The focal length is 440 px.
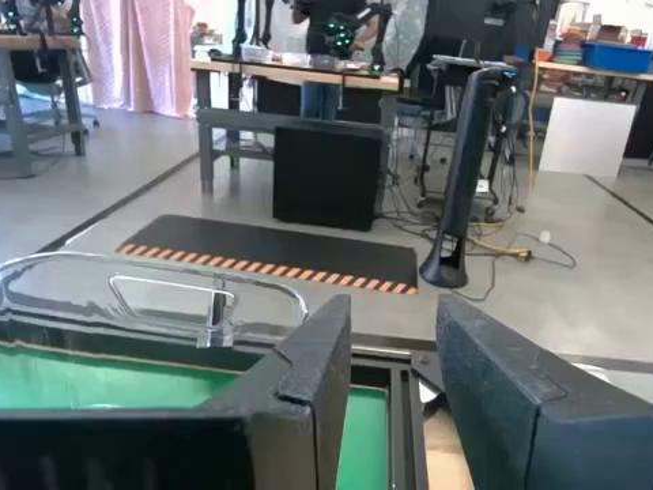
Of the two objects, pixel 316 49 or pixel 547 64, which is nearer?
pixel 316 49

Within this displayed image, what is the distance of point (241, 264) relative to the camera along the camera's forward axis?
2163 millimetres

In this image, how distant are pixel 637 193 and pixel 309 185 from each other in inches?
122.93

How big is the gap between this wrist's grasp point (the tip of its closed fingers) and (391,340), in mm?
1662

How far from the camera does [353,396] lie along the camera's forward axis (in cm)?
30.4

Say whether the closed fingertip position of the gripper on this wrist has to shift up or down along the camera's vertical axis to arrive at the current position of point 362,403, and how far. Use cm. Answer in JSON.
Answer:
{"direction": "down", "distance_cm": 8.8}

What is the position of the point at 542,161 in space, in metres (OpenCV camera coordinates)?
(2.121, -0.823, 4.202)

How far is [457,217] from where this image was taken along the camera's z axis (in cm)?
203.4

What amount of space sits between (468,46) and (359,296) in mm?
1764

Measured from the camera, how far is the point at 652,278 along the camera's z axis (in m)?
2.335

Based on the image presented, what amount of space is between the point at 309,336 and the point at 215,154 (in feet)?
10.741

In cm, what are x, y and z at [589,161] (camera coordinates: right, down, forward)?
(257.4, -81.8, 413.0)

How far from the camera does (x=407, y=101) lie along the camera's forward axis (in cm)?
306.5

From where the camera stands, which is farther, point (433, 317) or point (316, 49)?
point (316, 49)

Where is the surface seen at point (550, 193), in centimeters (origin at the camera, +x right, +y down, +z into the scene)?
(187.5, -42.7, 357.3)

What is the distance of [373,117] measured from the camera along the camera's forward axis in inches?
109.86

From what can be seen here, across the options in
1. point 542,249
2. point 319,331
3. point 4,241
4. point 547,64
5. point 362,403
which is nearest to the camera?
point 319,331

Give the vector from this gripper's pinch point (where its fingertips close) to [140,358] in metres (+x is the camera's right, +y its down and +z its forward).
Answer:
(-0.145, 0.059, 0.204)

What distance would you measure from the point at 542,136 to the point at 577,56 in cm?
75.0

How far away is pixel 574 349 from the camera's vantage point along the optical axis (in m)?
1.735

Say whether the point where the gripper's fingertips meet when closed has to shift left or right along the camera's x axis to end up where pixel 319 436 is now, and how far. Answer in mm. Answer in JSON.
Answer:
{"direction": "left", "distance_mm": 21}

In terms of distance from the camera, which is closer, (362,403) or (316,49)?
(362,403)

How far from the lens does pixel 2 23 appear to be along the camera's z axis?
290.4 cm

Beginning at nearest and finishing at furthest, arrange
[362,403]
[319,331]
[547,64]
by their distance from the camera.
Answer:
[319,331] < [362,403] < [547,64]

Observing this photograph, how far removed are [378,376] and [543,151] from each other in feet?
14.717

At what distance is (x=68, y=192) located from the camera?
2.814 meters

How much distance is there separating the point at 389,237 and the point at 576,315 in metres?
1.045
